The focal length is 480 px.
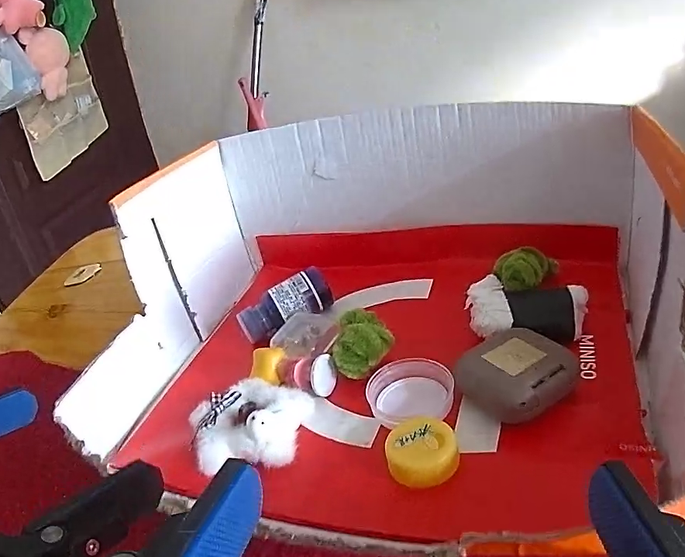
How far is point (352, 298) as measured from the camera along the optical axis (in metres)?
0.312

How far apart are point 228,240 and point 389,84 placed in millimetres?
1086

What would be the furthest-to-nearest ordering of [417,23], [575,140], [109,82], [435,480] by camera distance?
[109,82] → [417,23] → [575,140] → [435,480]

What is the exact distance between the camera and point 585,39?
1002 mm

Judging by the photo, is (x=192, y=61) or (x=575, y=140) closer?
(x=575, y=140)

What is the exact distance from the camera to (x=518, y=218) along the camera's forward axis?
0.289 metres

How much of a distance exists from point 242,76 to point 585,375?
1.483 m

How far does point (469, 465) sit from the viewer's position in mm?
178

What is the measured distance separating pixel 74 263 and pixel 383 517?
54.9 cm

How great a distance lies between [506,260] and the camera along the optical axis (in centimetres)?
26.3

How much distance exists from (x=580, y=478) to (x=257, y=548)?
0.134 meters

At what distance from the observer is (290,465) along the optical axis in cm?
20.3

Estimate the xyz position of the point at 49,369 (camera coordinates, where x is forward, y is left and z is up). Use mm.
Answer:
(343, 248, -65)

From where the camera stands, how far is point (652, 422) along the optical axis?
0.170 m

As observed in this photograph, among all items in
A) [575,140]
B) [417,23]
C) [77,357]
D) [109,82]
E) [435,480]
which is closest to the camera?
[435,480]

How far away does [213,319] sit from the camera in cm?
32.8

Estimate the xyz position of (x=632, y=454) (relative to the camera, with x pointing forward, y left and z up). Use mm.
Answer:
(153, -112, -67)

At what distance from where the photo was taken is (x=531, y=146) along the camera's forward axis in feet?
0.859

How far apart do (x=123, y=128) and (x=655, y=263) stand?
5.728ft

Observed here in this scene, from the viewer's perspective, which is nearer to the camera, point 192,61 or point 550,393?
point 550,393

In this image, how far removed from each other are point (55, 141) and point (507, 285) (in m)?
1.467

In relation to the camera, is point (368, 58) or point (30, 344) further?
point (368, 58)

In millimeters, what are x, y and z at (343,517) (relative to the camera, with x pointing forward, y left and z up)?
(172, 2, -93)
